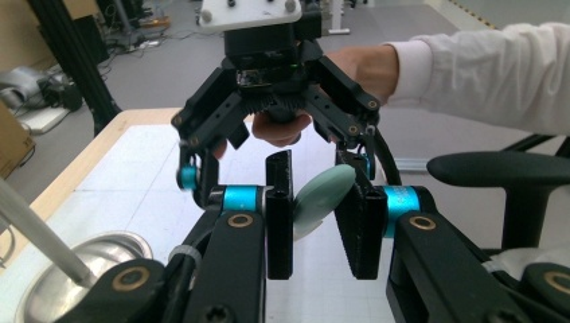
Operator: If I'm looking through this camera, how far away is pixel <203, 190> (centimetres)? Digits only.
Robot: 20
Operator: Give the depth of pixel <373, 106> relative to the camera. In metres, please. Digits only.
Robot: 0.20
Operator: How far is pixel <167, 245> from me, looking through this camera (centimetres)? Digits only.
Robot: 39
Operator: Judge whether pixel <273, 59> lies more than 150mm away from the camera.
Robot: Yes
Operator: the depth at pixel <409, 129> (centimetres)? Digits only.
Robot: 159
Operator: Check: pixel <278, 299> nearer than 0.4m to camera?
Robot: Yes
